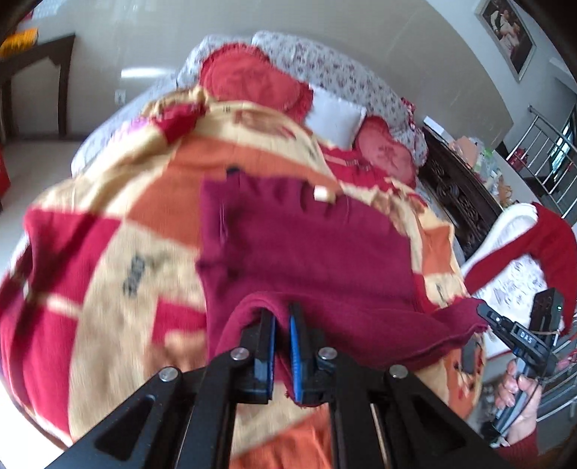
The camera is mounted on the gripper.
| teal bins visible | no |
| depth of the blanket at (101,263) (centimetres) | 19.1 |
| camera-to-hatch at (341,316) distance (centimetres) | can't see any hatch |
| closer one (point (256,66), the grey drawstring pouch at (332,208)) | not in the image |
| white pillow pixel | (335,115) |
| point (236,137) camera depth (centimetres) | 42.3 |
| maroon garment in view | yes |
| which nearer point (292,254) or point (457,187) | point (292,254) |
